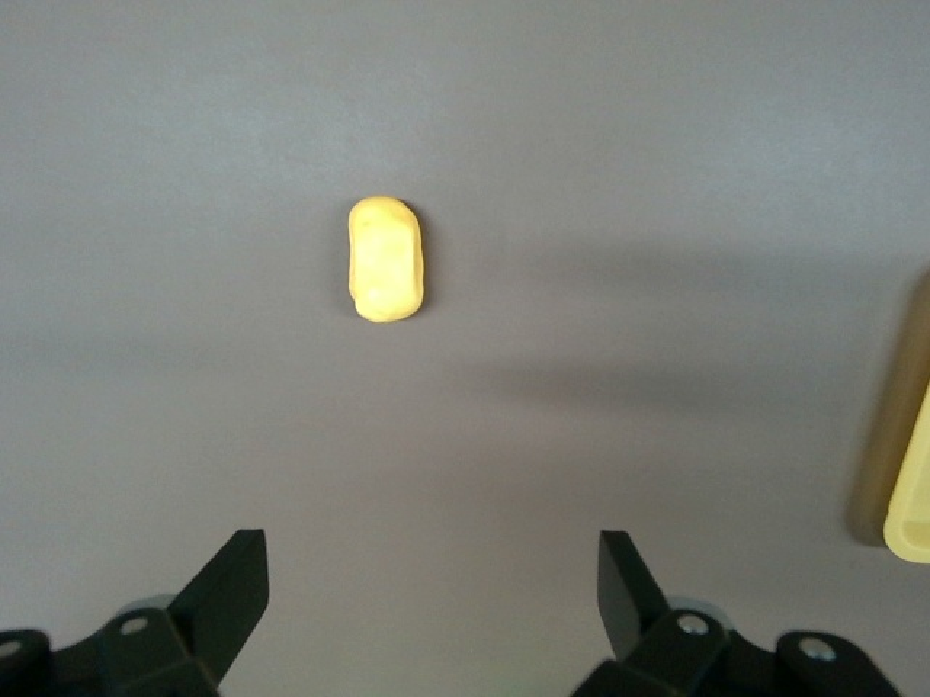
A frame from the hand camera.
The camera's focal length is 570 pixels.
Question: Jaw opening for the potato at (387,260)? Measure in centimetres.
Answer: 5.3 centimetres

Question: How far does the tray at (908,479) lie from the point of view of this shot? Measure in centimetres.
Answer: 44.7 centimetres

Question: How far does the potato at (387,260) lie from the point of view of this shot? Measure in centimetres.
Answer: 39.4 centimetres

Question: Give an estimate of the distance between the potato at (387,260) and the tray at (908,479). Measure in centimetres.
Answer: 44.5 centimetres

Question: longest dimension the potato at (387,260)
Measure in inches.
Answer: 3.5 inches

